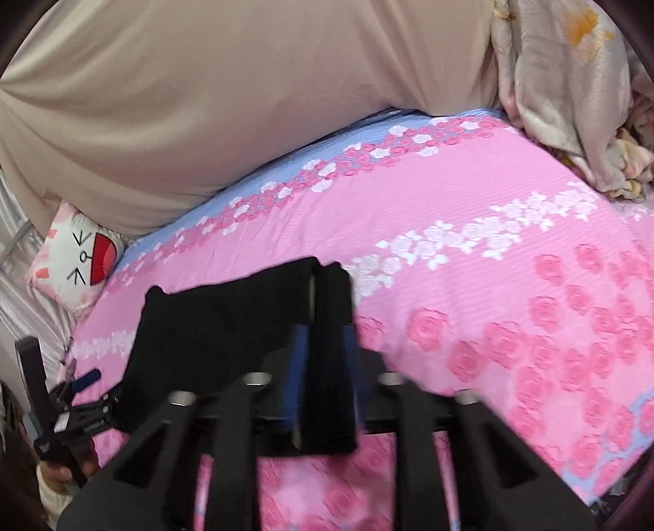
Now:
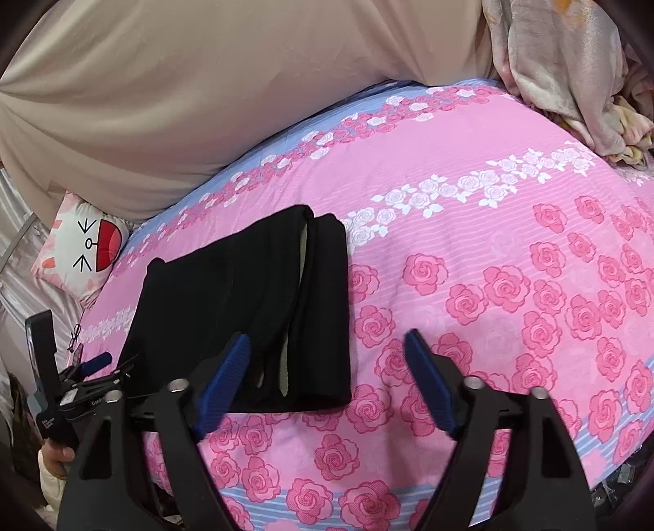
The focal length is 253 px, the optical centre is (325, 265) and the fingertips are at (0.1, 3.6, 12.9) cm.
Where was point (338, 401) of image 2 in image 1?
[345, 448]
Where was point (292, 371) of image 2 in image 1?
[301, 420]
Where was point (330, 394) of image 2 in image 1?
[338, 441]
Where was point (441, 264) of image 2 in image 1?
[445, 320]
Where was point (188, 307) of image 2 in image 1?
[190, 348]
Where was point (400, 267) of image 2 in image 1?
[405, 321]
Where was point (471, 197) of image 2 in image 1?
[476, 248]
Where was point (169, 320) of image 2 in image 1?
[170, 358]
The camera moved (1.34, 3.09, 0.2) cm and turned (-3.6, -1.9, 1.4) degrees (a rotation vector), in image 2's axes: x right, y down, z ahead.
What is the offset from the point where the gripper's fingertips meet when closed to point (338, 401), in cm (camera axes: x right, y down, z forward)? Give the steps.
Match in image 1: (345, 448)
Lens distortion: too large to triangulate
Depth by eye: about 14.1 cm
Right of the camera: about 0.8 cm
Down from the camera: about 8.5 cm
Offset = (right, down, depth) - fingertips = (0.8, 8.5, 14.1) - (0.1, 3.6, 12.9) = (0.7, 4.9, 1.2) cm
Is that point where the fingertips would close? no
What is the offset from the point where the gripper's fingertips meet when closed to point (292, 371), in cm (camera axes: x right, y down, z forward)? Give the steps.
Match in image 1: (301, 420)
Lens distortion: too large to triangulate
Depth by eye: about 14.1 cm
Right of the camera: about -2.0 cm
Down from the camera: about 6.3 cm
Offset = (right, down, depth) - fingertips = (-2.0, 6.3, 14.1) - (0.1, 3.6, 12.9) = (-2.1, 2.7, 1.2) cm
Is that point where the fingertips would close? no
